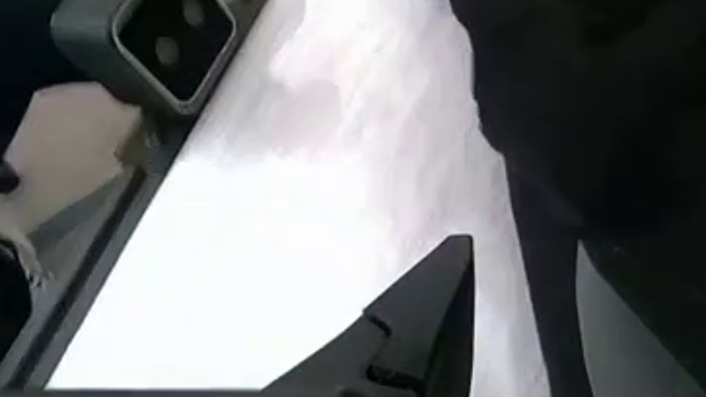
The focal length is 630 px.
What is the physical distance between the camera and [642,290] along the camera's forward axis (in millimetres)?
77

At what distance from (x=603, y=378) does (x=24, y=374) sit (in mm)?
191

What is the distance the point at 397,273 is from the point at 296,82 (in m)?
0.085

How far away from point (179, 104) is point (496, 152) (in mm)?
111

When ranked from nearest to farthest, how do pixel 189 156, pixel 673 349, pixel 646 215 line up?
pixel 673 349 < pixel 646 215 < pixel 189 156

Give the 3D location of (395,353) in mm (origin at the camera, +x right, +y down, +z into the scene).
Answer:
(5, 16, 67)

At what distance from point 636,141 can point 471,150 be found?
53 millimetres

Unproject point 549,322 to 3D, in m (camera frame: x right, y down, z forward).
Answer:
(0.054, 0.034, 0.168)

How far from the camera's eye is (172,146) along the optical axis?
241 mm

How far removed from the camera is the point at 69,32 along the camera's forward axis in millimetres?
207

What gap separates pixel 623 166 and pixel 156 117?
0.163m

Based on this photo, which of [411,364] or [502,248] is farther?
[502,248]

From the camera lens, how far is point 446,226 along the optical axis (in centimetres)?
19.6

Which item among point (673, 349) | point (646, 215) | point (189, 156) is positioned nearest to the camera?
point (673, 349)

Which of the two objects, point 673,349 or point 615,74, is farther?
point 615,74

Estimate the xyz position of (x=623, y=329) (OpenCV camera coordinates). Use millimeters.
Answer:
(34, 17, 76)

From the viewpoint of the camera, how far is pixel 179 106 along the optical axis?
0.754ft

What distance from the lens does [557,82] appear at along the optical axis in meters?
0.174

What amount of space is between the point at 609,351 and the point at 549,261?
95 mm

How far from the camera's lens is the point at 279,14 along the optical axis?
254 millimetres

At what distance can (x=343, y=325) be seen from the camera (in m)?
0.193

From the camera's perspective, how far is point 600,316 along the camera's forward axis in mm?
86
